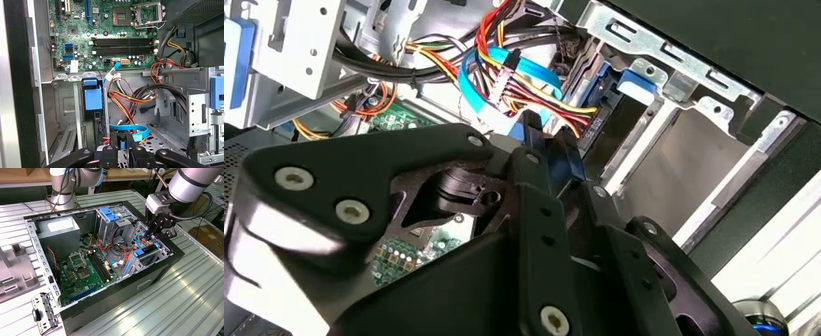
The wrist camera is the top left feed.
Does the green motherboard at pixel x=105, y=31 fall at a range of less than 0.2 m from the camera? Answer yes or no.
no
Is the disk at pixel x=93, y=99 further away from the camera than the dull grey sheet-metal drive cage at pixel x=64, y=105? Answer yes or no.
no
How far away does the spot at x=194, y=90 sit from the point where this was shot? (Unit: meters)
about 0.226 m
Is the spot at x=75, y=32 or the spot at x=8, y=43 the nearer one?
the spot at x=8, y=43
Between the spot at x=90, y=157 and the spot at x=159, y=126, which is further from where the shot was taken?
the spot at x=159, y=126
